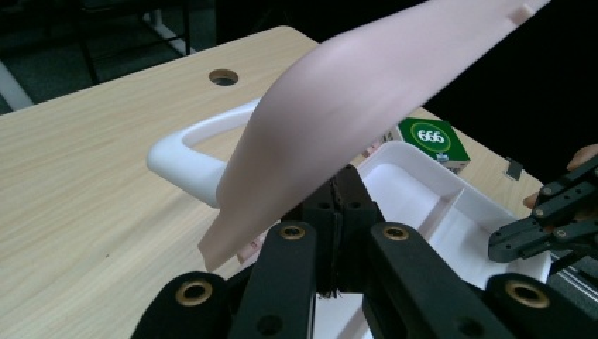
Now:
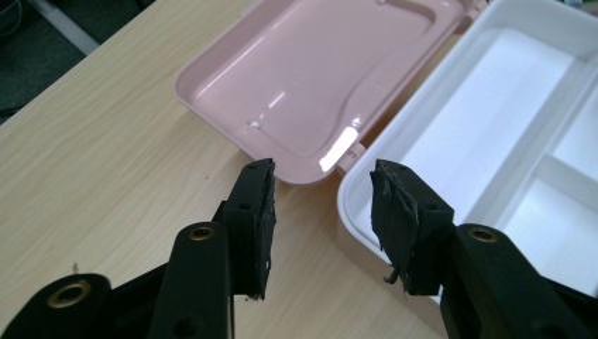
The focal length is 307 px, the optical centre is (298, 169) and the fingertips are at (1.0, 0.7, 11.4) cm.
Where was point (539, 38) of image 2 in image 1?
[417, 178]
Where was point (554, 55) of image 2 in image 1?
[427, 192]
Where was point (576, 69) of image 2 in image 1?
[440, 206]
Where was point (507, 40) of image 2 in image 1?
[396, 173]
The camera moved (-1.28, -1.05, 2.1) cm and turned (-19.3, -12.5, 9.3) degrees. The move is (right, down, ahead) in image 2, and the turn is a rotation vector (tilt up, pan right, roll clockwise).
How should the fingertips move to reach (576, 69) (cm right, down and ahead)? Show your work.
Match in image 1: (440, 206)
Lens distortion: small
Corrected for the turn = (440, 206) rotated by (19.3, 12.5, -9.3) degrees = (535, 65)
Parallax in x = 535 - 576 = -41 px
Pixels from centre = 535 - 298 = 237 px
Depth = (focal length × move right - pixels from centre × move ahead) / parallax = (307 × (-1.28) - 237 × 2.1) / (-41) = (-392.96 - 497.7) / (-41) = -890.66 / (-41) = 21.7 cm
Right of the camera ≈ 19.8 cm
Down from the camera ≈ -7.1 cm
From the fingertips = (right, down, depth) - fingertips = (19.8, -7.1, 21.7) - (1.0, 0.7, 11.4) = (18.8, -7.8, 10.3) cm
Between the fingers? no
